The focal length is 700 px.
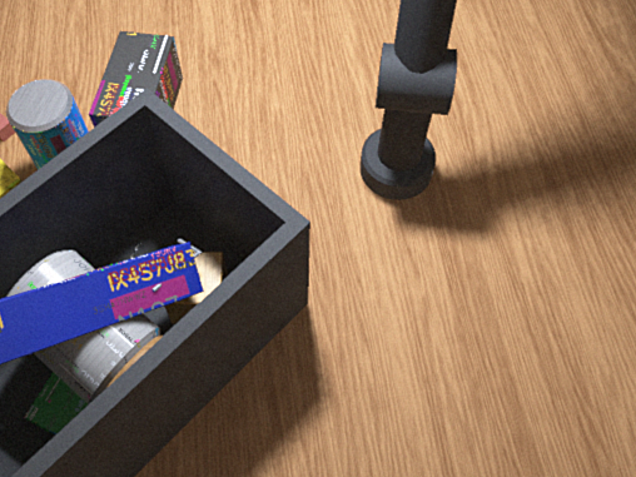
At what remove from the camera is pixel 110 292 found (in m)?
0.564

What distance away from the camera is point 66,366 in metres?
0.561

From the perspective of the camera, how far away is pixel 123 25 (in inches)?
34.25

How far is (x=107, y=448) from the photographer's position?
0.523 metres

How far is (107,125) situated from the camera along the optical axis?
0.589 meters

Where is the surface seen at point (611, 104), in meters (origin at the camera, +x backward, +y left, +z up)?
(-0.823, -0.339, 0.156)

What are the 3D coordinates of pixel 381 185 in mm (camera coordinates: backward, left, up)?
(-738, -66, 56)

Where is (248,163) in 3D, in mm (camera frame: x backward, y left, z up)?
(-777, 79, 85)

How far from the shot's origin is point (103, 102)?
0.721m

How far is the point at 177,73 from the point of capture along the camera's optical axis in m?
0.801

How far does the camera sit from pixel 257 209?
22.76 inches

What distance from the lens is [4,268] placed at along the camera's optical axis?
59.4cm
